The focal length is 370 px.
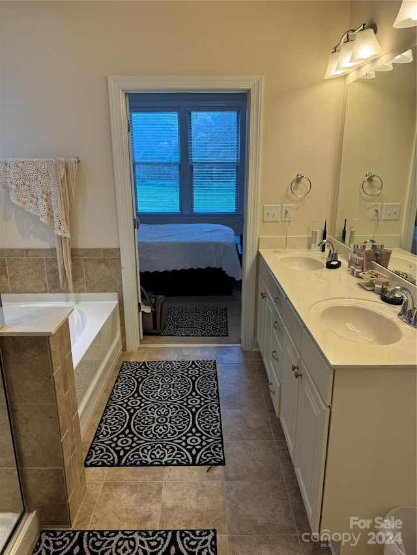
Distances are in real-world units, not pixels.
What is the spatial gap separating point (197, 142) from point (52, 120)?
3.74 metres

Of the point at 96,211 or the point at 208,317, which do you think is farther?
the point at 208,317

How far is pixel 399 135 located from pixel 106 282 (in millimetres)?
2310

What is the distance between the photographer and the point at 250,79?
2.63 metres

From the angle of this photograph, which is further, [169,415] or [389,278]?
[169,415]

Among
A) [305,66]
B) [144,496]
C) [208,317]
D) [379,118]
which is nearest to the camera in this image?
[144,496]

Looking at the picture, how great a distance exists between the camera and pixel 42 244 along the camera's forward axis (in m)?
2.96

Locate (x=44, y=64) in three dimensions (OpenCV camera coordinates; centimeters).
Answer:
(-116, -150, 261)

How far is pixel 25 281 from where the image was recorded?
9.96 ft

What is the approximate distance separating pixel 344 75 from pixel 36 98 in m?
2.21

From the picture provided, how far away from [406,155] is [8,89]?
2.65 m

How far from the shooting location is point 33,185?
272cm

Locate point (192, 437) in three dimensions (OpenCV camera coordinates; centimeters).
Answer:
(-9, 95, 220)

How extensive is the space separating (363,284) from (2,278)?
272 centimetres

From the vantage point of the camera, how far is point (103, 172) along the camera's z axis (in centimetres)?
282

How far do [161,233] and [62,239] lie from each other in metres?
1.94

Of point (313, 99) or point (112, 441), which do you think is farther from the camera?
point (313, 99)

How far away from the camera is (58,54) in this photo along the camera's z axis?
260cm

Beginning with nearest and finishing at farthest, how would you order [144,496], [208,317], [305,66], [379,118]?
[144,496], [379,118], [305,66], [208,317]

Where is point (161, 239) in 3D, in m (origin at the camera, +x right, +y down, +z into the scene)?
(-0.55, -0.46, 4.40)

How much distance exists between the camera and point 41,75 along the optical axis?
2629 mm

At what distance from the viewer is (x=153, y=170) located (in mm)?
6277

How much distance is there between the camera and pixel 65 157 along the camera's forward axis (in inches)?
109
